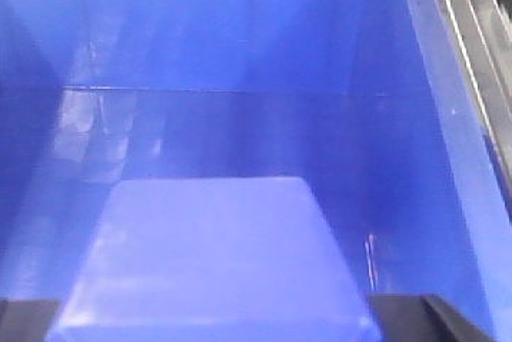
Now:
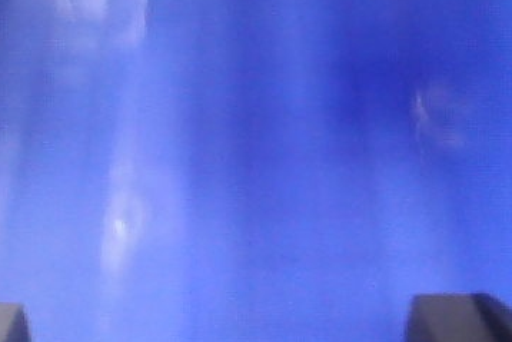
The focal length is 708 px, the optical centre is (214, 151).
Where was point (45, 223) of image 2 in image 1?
[71, 288]
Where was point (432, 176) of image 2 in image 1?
[377, 276]
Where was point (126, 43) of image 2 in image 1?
[146, 160]
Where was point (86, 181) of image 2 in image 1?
hidden
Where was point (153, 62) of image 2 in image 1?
[166, 175]
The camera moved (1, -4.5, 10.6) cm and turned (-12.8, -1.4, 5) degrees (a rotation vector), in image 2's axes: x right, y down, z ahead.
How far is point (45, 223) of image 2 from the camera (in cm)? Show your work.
Match in image 1: (71, 288)
Lens distortion: small
Without the rotation = (71, 288) rotated by (12.8, 1.4, -5) degrees = (97, 139)
Parallax in y = 139 - 223 = -84 px
Pixels from centre = 139 - 151 = -12 px
Depth = (focal length * move down - pixels from centre * move ahead) / parallax = (708 * (-4.5) - (-12) * 10.6) / (-84) = (-3186 - (-127.2)) / (-84) = -3058.8 / (-84) = 36.4 cm
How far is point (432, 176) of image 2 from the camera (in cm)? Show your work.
Match in image 1: (377, 276)
Lens distortion: small
Without the rotation = (377, 276) rotated by (12.8, 1.4, -5) degrees = (397, 102)
Parallax in y = 102 - 176 = -74 px
Pixels from centre = 102 - 151 = -49 px
Depth = (focal length * move down - pixels from centre * move ahead) / parallax = (708 * (-4.5) - (-49) * 10.6) / (-74) = (-3186 - (-519.4)) / (-74) = -2666.6 / (-74) = 36.0 cm
